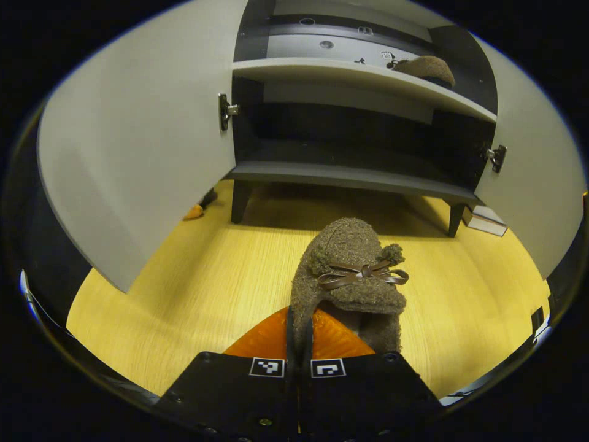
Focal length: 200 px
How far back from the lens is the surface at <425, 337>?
16.0 centimetres.
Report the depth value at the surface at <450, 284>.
22.3 centimetres.
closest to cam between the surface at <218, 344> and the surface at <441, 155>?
The surface at <218, 344>.
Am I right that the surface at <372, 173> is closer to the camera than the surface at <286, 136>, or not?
Yes.
